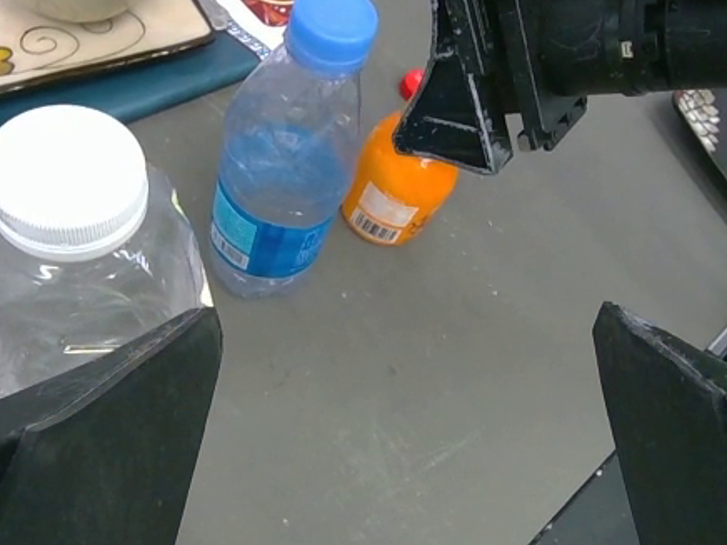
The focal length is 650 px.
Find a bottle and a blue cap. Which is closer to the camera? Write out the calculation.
Bottle: at (294, 132), depth ≈ 27.2 cm
Blue cap: at (330, 35), depth ≈ 23.3 cm
Comparison: 23.3 < 27.2
Closer to the camera: blue cap
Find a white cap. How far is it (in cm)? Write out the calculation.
Location: (64, 170)
Endpoints: (65, 105), (65, 260)
Apparent size = 260 − 105 = 155 px
Physical size ≈ 4.2 cm
Distance from the camera = focal length × physical size ÷ apparent size = 650 × 4.2 ÷ 155 = 17.6 cm
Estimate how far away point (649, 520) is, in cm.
11.5
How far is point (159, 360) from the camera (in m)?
0.115
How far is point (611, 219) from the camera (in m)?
0.540
